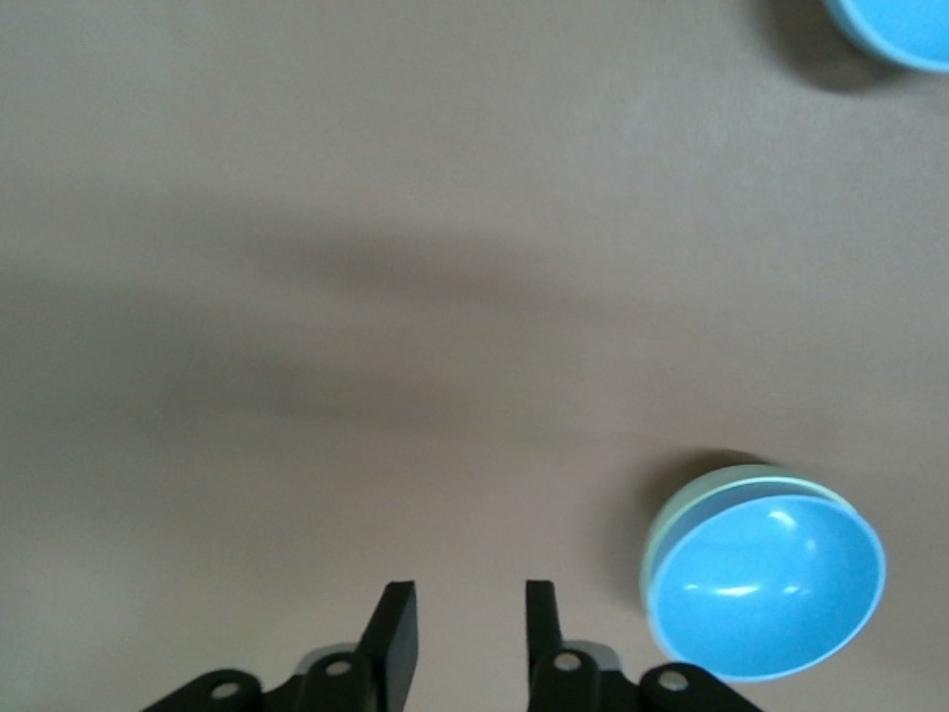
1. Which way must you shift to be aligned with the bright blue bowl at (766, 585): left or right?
Right
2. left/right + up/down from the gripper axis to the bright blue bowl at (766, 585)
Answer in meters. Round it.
Right by 0.17 m / down by 0.09 m
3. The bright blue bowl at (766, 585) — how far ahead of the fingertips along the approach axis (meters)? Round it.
0.22 m
